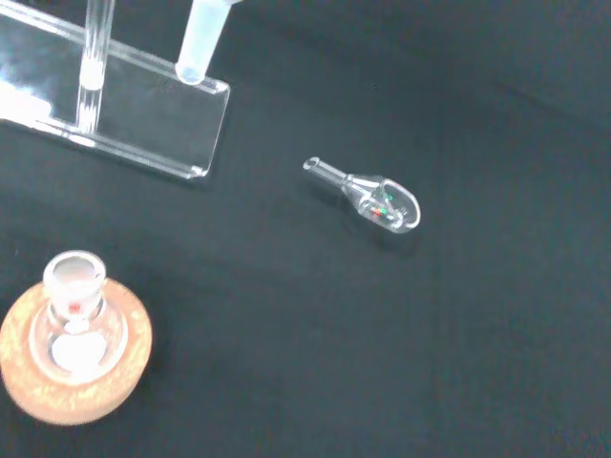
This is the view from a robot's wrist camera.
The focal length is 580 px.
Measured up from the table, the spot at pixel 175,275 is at 0.0 cm.
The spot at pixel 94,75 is 2.0 cm above the table.
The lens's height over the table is 36.6 cm.
